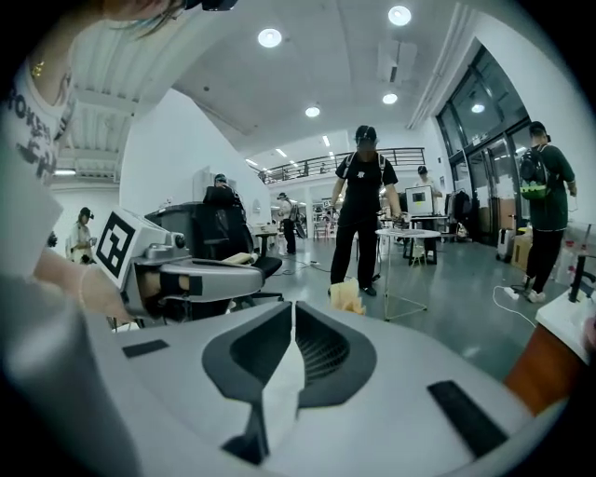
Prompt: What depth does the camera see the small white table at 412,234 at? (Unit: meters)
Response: 0.794 meters.

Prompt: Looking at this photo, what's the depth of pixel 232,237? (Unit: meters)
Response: 1.293 meters.

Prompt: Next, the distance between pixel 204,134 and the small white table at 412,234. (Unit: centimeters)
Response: 381.2 centimeters.

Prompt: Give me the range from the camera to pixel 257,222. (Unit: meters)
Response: 4.021 meters.

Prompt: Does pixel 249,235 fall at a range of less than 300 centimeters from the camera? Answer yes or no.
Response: Yes.

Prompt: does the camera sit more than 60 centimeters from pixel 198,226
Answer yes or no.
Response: Yes.

